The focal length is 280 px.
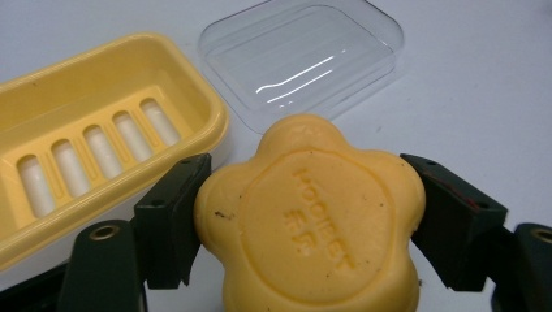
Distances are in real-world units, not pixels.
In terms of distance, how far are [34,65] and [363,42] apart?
0.799ft

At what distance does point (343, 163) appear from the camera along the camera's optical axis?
0.07 metres

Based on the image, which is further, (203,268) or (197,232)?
(203,268)

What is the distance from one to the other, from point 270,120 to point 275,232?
0.12 metres

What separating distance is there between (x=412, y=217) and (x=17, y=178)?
18.6 cm

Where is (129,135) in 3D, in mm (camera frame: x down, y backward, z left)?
(-12, -165, 86)

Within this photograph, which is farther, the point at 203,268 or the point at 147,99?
the point at 147,99

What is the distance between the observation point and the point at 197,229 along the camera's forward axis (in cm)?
7.6

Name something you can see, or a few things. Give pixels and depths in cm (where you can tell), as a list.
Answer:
- yellow flower-shaped soap [310, 225]: 6.5 cm
- dish [85, 111]: 16.6 cm
- white table [482, 83]: 20.2 cm
- clear lid [306, 55]

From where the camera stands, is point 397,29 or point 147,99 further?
point 397,29

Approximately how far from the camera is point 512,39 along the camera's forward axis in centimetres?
22.8

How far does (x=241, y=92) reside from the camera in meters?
0.19

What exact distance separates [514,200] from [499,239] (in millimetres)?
122

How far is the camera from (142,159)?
0.16m

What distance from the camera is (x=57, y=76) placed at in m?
0.15

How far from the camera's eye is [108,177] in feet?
0.50

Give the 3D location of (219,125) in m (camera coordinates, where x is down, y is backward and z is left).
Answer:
(-0.015, -0.136, 0.027)

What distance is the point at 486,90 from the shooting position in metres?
0.20
